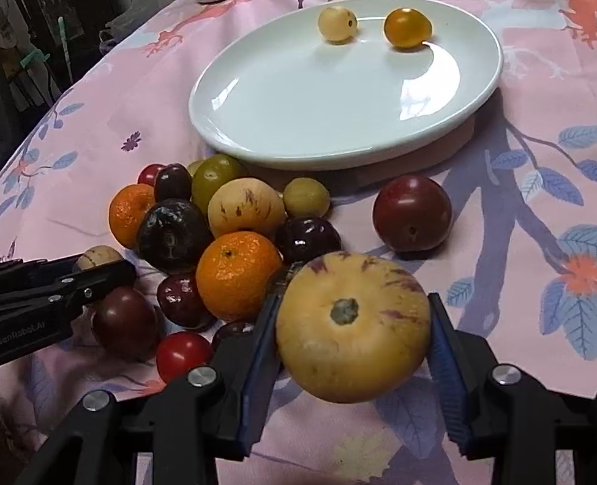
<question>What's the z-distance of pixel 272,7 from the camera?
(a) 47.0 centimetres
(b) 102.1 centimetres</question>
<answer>a</answer>
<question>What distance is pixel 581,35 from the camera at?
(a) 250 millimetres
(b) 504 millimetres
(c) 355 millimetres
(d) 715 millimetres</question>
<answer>a</answer>
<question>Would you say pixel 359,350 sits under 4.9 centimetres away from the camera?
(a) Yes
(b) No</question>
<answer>b</answer>
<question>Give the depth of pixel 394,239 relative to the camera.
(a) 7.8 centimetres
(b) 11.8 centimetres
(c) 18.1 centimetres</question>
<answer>c</answer>
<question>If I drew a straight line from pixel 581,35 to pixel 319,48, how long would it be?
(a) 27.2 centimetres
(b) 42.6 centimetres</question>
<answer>a</answer>
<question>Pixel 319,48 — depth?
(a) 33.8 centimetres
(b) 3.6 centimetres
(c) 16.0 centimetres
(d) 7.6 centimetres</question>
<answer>a</answer>
